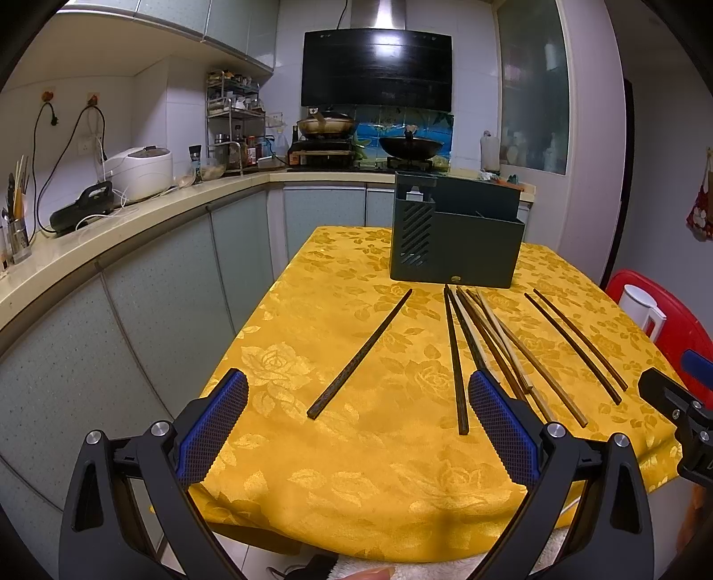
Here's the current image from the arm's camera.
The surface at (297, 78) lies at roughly 1.278 meters from the camera.
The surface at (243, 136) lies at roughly 1.270 meters from the camera.
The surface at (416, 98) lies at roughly 1.199 meters from the camera.
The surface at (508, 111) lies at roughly 1.136 meters from the camera.
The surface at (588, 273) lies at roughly 0.842 meters from the camera.
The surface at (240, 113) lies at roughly 1.121 meters from the camera.
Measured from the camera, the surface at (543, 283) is 0.439 meters away.
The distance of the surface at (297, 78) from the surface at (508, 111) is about 1.276 meters.
